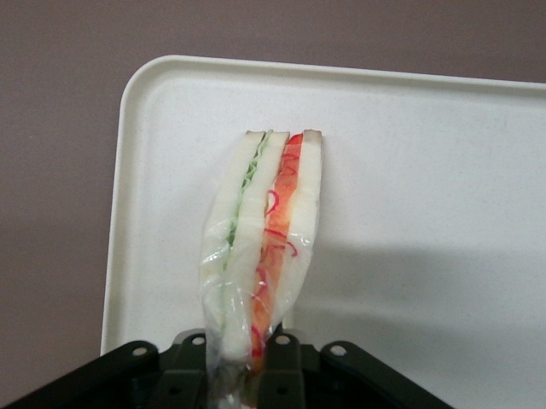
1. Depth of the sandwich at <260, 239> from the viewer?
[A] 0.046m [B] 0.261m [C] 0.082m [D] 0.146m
[D] 0.146m
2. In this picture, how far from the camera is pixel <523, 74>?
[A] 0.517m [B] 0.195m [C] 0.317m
[B] 0.195m
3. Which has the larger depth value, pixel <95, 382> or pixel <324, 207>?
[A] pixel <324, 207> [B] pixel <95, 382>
[A] pixel <324, 207>
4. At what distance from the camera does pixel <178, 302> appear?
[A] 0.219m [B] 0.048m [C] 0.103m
[A] 0.219m
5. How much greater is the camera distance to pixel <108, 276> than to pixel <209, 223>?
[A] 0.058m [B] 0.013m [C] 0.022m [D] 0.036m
[A] 0.058m
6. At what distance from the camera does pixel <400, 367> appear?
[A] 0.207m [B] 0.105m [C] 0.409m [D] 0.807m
[A] 0.207m
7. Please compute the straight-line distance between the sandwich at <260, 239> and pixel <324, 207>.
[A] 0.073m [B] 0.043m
[A] 0.073m
